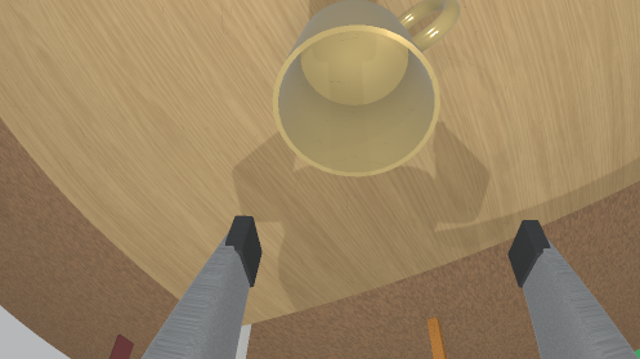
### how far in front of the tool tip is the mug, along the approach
That'd be 190 mm.

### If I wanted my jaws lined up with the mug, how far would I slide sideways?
11 mm to the left, roughly.

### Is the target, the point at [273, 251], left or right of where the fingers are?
left

